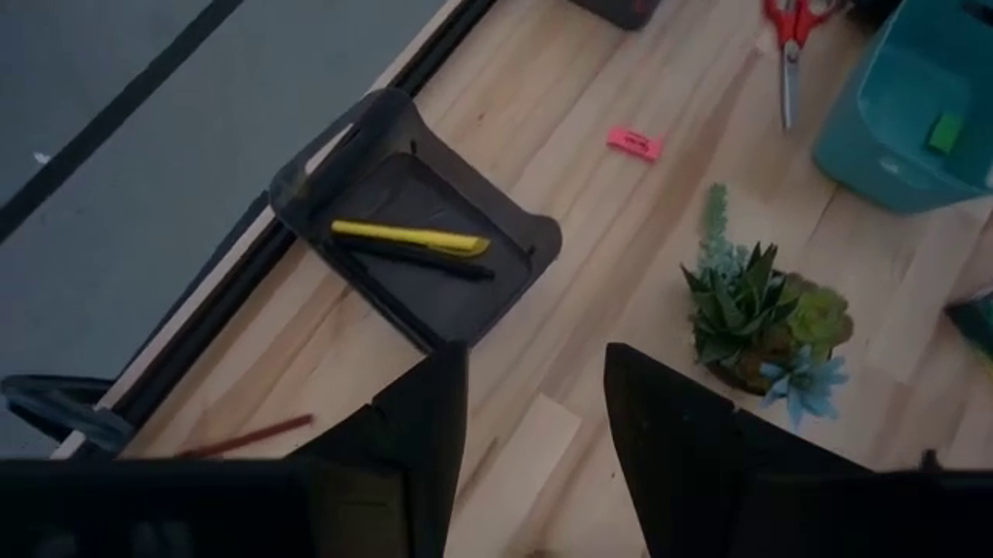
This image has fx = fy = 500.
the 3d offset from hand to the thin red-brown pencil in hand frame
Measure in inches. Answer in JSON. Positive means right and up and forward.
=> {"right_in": -7.9, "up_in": -7.7, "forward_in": 9.5}
